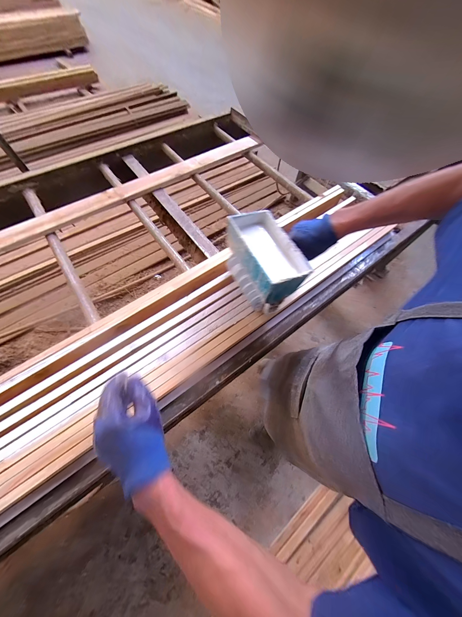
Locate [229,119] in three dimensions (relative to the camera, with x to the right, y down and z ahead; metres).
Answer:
(-0.011, -1.072, 1.176)

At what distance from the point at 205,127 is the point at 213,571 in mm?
1565

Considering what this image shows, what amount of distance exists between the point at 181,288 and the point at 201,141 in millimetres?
1062

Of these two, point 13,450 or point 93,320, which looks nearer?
point 13,450

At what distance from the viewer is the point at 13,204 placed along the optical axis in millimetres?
863

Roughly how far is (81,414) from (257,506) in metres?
1.14

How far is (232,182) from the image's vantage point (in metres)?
2.14

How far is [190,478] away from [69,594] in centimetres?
63.6

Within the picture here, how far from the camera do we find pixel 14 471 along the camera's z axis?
372mm

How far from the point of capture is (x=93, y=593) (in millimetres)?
920

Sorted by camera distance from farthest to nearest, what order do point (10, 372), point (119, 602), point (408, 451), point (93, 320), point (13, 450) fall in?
point (119, 602), point (93, 320), point (10, 372), point (13, 450), point (408, 451)

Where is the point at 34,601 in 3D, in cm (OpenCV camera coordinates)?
(-85.1, 126.8, 89.9)

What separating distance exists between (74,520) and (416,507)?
1512mm

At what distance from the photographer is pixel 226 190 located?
7.203 ft

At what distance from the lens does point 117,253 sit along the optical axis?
1711mm

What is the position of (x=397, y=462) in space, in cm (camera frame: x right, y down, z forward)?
(16.5, 15.2, 20.5)

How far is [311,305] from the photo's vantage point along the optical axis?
59.1cm

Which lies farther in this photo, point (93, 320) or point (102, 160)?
point (102, 160)

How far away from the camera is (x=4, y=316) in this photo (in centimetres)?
145.1

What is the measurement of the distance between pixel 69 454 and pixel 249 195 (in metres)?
2.44

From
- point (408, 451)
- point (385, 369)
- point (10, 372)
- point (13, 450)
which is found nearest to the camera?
point (408, 451)

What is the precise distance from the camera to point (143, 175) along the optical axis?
0.92 m
